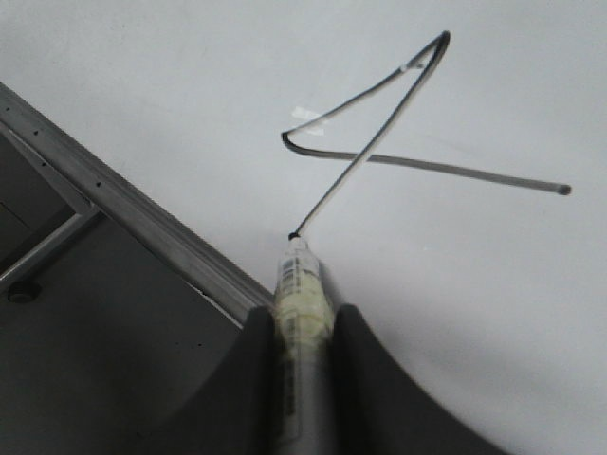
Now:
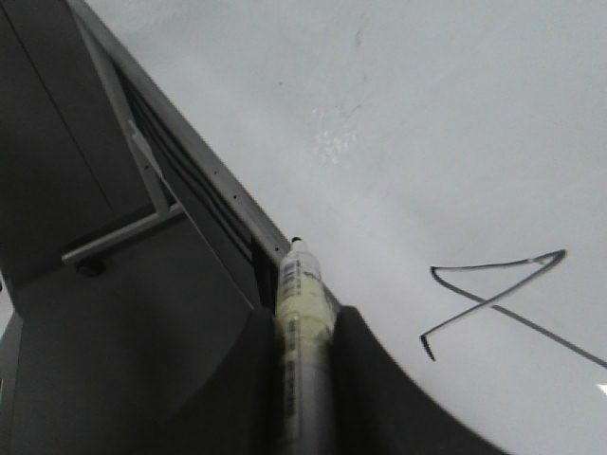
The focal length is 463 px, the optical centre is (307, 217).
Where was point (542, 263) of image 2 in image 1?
[420, 67]
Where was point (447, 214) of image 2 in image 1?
[282, 50]
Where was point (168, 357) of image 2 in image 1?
[134, 360]
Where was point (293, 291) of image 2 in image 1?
moved
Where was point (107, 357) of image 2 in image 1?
[69, 379]
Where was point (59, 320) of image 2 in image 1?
[6, 357]
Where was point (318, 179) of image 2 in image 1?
[120, 69]
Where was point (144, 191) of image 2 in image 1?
[54, 195]
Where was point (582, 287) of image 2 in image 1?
[480, 81]
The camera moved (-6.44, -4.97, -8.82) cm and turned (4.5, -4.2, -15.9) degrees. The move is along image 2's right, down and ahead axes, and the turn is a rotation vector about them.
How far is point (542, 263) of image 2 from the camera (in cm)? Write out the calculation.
Match in image 1: (420, 67)
Lens distortion: small
Without the rotation = (420, 67) rotated by (-4.5, 4.2, 15.9) degrees = (486, 144)
Disparity in y = 144 - 263 = -119 px
Pixels from centre = 144 - 217 = -73 px
Depth = (focal length * move down - pixels from centre * move ahead) / disparity = (463 * (-4.97) - (-73) * (-8.82)) / (-119) = (-2301.11 - 643.86) / (-119) = -2944.97 / (-119) = 24.7 cm
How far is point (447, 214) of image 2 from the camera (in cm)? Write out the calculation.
Match in image 1: (282, 50)
Lens distortion: small
Without the rotation = (282, 50) rotated by (-4.5, 4.2, 15.9) degrees = (356, 93)
Disparity in y = 93 - 214 = -121 px
Pixels from centre = 93 - 217 = -124 px
Depth = (focal length * move down - pixels from centre * move ahead) / disparity = (463 * (-4.97) - (-124) * (-8.82)) / (-121) = (-2301.11 - 1093.68) / (-121) = -3394.79 / (-121) = 28.1 cm
